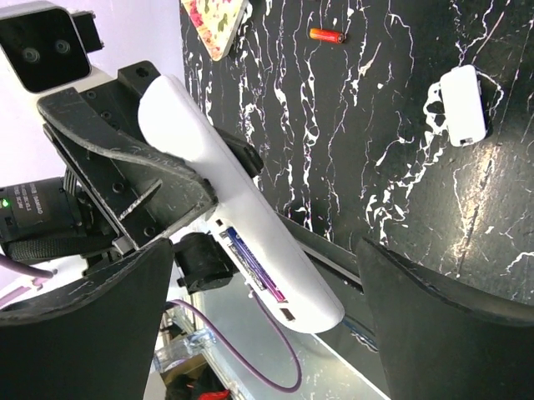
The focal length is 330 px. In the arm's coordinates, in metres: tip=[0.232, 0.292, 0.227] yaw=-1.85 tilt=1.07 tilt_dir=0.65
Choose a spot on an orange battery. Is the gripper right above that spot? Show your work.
Orange battery: at (332, 37)
Going straight down, the gripper lands at: (266, 246)
Gap right in the image: about -0.160 m, after correcting for the viewing angle (in raw pixels, the point is right of the landing spot)
Gap up in the image: about 0.124 m
Image right, in the arm's axes = (cos(yaw), sin(yaw)) = (cos(-1.85), sin(-1.85)) = (-0.276, -0.961)
Image up, in the arm's axes = (-sin(yaw), cos(yaw)) = (0.961, -0.276)
Move = gap right * image right + gap up * image up = -0.160 * (-0.276, -0.961) + 0.124 * (0.961, -0.276) = (0.163, 0.120) m
Goal = tip + move = (0.232, 0.292) + (0.163, 0.120) = (0.395, 0.412) m
Distance to move = sqrt(0.163^2 + 0.120^2) = 0.202 m
Lined up (within 0.02 m)? 0.202 >= 0.02, so no
